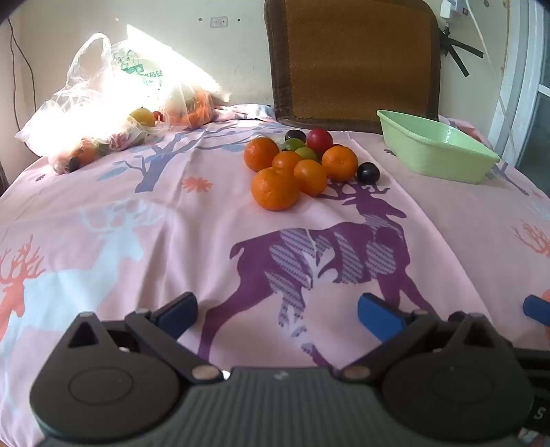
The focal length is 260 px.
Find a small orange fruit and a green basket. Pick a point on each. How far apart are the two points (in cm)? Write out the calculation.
Small orange fruit: pixel (274, 188), depth ≈ 20.7 cm
Green basket: pixel (432, 148), depth ≈ 25.9 cm
Difference across the image ≈ 20.2 cm
Depth difference = 25.9 - 20.7 = 5.2 cm
Straight-line distance = √(difference across the image² + depth difference²) = √(20.2² + 5.2²) = 20.9 cm
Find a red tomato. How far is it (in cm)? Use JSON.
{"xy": [319, 140], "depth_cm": 26.8}
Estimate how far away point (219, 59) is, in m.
0.418
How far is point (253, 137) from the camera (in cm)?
35.7
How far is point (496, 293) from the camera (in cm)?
15.7
